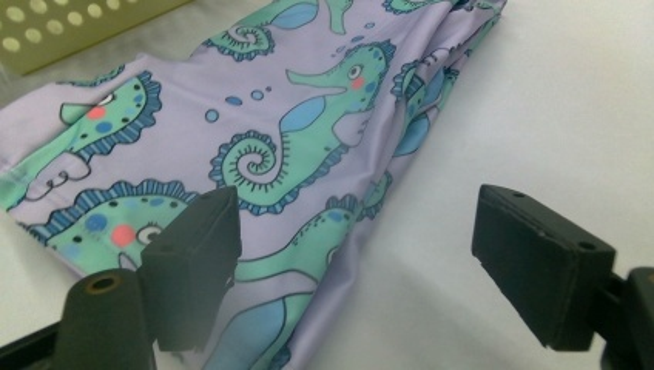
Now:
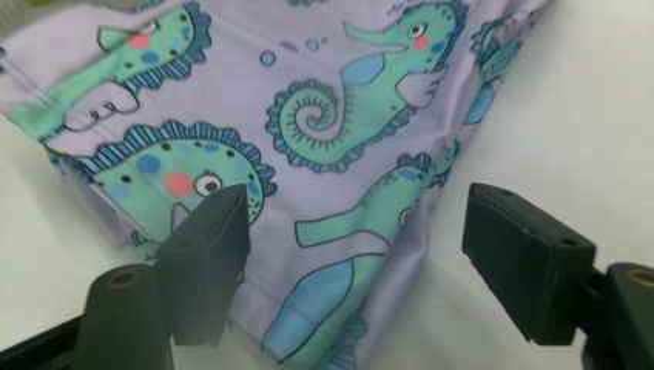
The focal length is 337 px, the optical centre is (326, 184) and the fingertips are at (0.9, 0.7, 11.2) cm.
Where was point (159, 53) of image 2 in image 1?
[112, 121]
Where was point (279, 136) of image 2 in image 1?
[222, 182]
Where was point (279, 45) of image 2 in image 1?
[224, 101]
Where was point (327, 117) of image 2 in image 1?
[267, 162]
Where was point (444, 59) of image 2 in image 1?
[374, 98]
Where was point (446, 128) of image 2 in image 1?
[370, 169]
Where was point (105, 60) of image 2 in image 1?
[65, 133]
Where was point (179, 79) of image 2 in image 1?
[129, 143]
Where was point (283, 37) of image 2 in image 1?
[228, 93]
